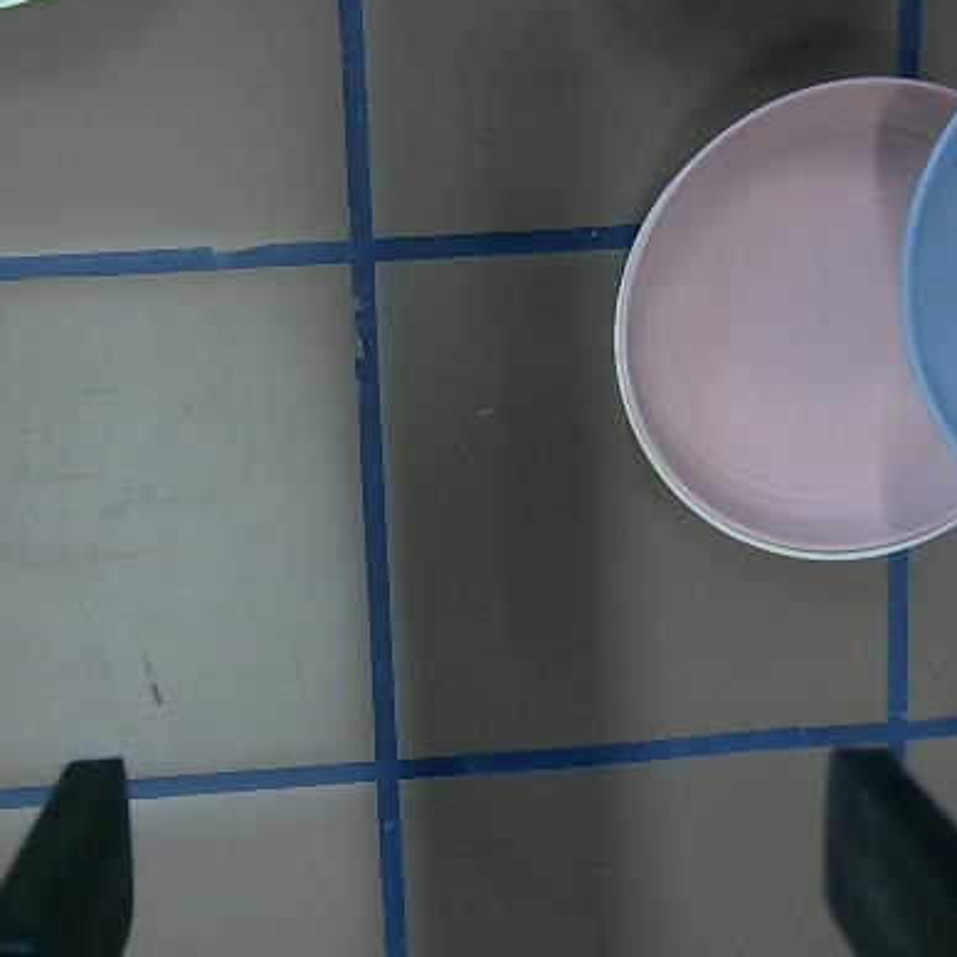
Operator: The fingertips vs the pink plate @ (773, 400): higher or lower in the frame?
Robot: lower
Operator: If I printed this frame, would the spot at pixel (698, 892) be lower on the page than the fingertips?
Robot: yes
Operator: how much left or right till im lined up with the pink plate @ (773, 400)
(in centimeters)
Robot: right by 16 centimeters
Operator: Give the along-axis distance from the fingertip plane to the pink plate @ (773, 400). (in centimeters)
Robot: 35 centimeters
